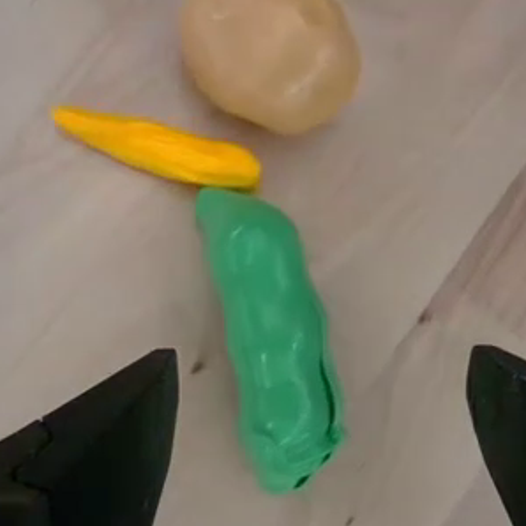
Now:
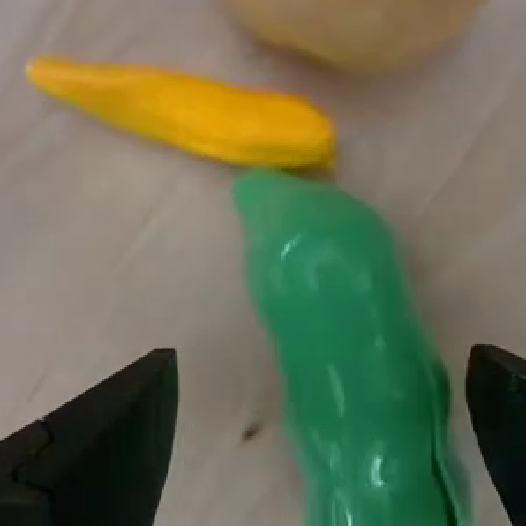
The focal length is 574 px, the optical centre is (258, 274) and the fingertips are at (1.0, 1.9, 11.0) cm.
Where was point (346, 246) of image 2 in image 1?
[272, 234]
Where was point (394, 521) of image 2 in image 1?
[296, 407]
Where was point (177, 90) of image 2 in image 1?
[164, 135]
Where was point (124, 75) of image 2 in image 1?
[127, 122]
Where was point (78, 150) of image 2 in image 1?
[82, 170]
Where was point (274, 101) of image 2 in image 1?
[227, 146]
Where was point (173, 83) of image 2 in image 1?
[162, 130]
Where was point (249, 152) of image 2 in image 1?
[208, 177]
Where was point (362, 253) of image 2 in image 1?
[280, 243]
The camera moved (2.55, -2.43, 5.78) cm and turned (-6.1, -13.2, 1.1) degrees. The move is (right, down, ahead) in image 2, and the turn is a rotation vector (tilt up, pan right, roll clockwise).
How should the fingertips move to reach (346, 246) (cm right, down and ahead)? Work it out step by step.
Match in image 1: (272, 234)
Lens distortion: small
Without the rotation = (272, 234) rotated by (6.1, 13.2, -1.1) degrees = (407, 168)
Shift in y = 168 - 246 = -78 px
Pixels from centre = 168 - 274 = -106 px
Depth = (focal length · move down - pixels from centre · move ahead) / shift = (574 · (-2.43) - (-106) · 5.78) / (-78) = (-1394.82 - (-612.68)) / (-78) = -782.14 / (-78) = 10.0 cm
Right of the camera = (x - centre x) · depth / focal length = (346 - 258) · 10.0 / 574 = 1.5 cm
Down from the camera = (y - centre y) · depth / focal length = (246 - 274) · 10.0 / 574 = -0.5 cm
Offset = (right, down, depth) - fingertips = (1.5, -0.5, 10.0) - (1.0, 1.9, 11.0) = (0.5, -2.4, -1.0) cm
If I closed now, would that point be between the fingertips? no
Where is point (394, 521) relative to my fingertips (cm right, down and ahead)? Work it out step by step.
Match in image 1: (296, 407)
Lens distortion: small
Without the rotation = (296, 407) rotated by (6.1, 13.2, -1.1) degrees = (433, 346)
Shift in y = 346 - 521 = -175 px
Pixels from centre = 346 - 274 = 72 px
Depth = (focal length · move down - pixels from centre · move ahead) / shift = (574 · (-2.43) - 72 · 5.78) / (-175) = (-1394.82 - 416.16) / (-175) = -1810.98 / (-175) = 10.3 cm
Right of the camera = (x - centre x) · depth / focal length = (394 - 258) · 10.3 / 574 = 2.4 cm
Down from the camera = (y - centre y) · depth / focal length = (521 - 274) · 10.3 / 574 = 4.4 cm
Offset = (right, down, depth) - fingertips = (2.4, 4.4, 10.3) - (1.0, 1.9, 11.0) = (1.4, 2.5, -0.7) cm
If I closed now, would that point be between the fingertips? no
